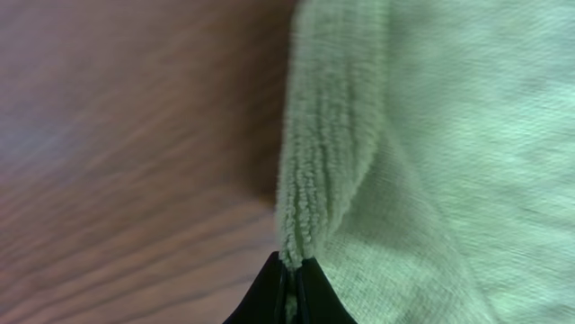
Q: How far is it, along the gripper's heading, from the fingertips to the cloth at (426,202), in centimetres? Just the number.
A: 2.3
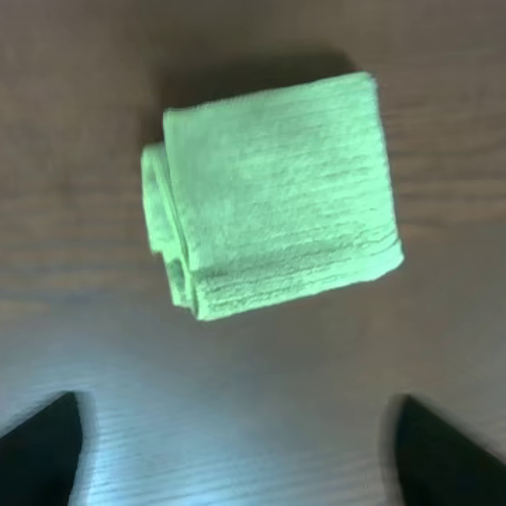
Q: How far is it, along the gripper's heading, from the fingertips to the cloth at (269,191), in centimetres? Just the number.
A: 18.4
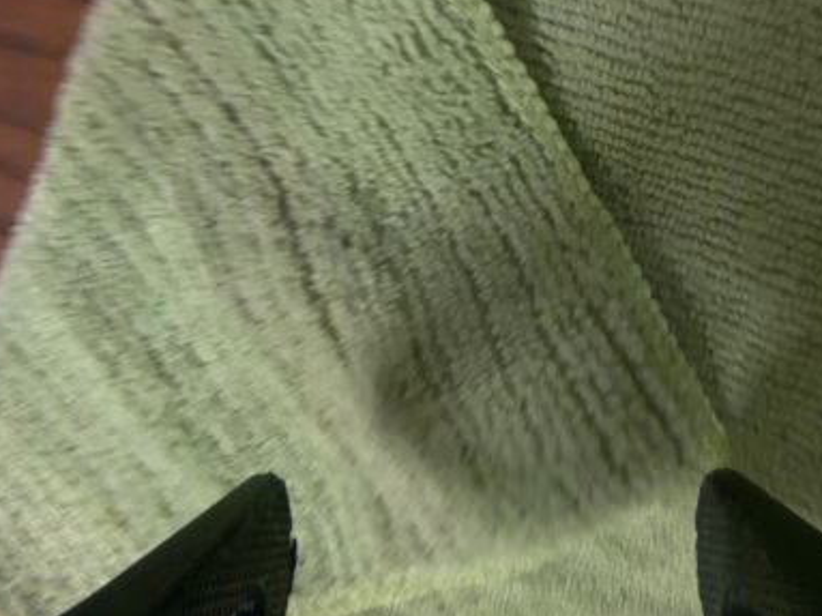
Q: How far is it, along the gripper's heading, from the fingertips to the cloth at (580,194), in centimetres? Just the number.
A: 2.7
